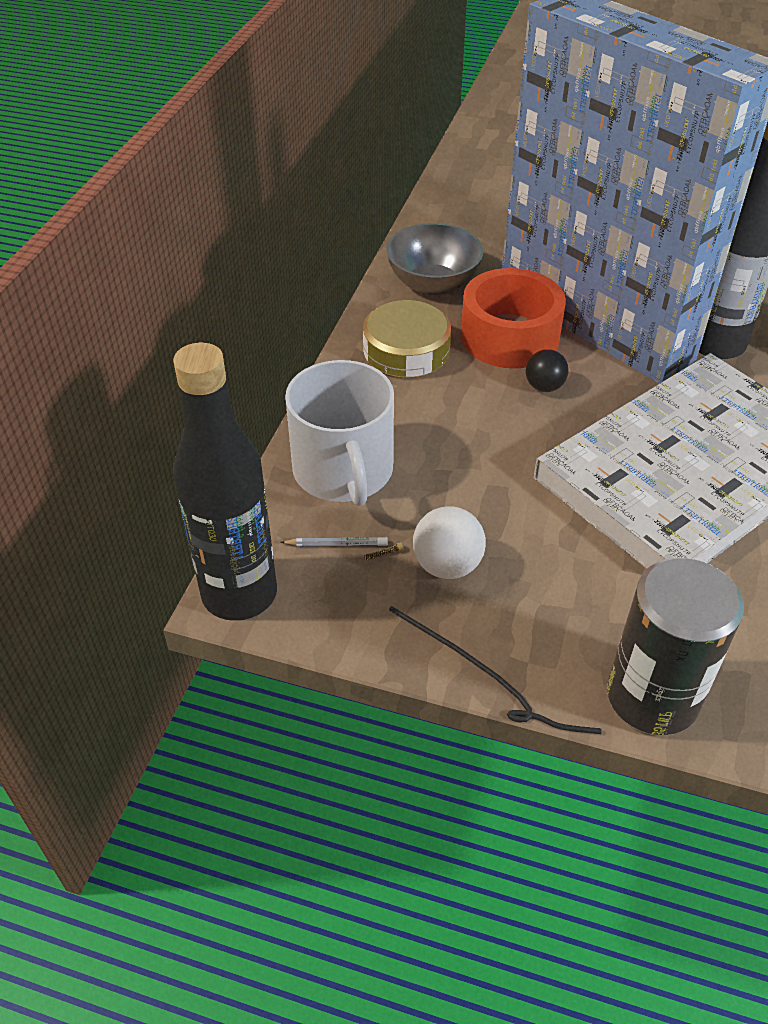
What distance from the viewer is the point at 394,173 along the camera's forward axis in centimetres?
199.3

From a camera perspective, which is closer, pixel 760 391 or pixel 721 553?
pixel 721 553

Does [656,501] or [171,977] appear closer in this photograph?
[656,501]

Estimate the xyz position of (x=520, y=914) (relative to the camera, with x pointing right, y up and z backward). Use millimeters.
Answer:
(178, -525, -1286)

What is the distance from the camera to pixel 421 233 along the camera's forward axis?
1062 millimetres

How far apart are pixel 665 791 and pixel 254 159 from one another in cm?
104.2

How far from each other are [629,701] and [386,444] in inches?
11.35

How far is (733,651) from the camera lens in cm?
73.7

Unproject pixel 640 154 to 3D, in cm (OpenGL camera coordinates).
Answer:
(21.5, 29.9, -82.6)

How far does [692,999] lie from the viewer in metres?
1.22

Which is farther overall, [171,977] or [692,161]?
[171,977]

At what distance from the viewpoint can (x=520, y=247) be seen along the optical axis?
989 mm

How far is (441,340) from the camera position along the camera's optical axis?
3.063 feet

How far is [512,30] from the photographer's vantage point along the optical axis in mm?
1495

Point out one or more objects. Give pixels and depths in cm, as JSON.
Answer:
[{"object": "box", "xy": [631, 173], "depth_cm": 84.2}]

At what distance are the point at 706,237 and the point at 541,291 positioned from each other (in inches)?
7.44

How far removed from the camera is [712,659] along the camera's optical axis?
620 millimetres

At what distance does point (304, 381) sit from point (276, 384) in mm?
775
